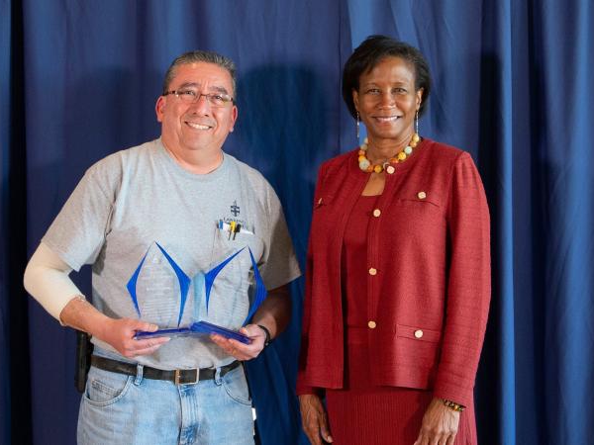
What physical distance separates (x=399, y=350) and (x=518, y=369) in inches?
31.1

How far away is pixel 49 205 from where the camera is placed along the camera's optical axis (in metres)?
2.12

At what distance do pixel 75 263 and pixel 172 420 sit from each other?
46 cm

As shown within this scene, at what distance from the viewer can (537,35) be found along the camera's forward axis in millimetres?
2073

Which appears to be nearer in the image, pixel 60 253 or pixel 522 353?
pixel 60 253

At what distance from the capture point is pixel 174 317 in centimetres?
162

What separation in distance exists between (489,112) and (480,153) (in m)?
0.13

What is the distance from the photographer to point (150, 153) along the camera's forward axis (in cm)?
173

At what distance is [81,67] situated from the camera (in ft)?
7.06

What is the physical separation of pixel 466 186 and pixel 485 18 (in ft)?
2.69

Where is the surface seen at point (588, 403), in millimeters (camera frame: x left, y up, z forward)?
(-893, -556, 2005)

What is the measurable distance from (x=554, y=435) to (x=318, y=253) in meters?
1.00

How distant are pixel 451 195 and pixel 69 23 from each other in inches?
55.4

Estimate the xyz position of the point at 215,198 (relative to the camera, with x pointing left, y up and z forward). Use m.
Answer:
(0.22, 0.06, 1.72)

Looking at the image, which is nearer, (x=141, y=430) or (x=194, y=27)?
(x=141, y=430)

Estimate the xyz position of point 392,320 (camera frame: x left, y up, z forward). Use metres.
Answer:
(-0.22, -0.22, 1.49)

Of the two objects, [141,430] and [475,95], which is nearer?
[141,430]

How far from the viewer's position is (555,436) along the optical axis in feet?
6.62

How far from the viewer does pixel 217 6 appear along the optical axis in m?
2.14

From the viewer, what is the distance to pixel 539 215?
6.87ft

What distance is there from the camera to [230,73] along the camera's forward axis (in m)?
1.78
